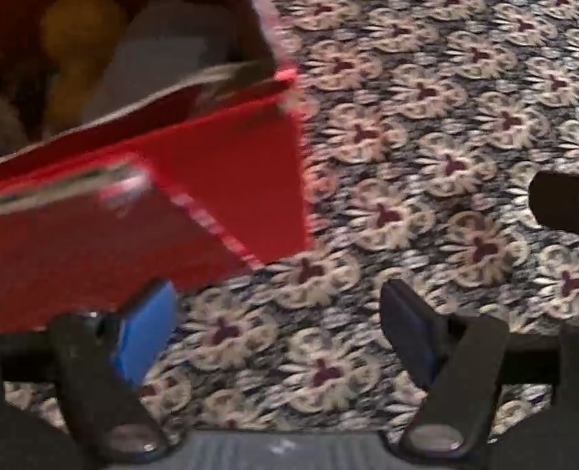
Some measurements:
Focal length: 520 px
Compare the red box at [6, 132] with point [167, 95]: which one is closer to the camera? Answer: point [167, 95]
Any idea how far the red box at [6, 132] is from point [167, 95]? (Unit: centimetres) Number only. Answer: 15.2
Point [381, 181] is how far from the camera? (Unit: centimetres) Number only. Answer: 26.8
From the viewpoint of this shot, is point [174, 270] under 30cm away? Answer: yes
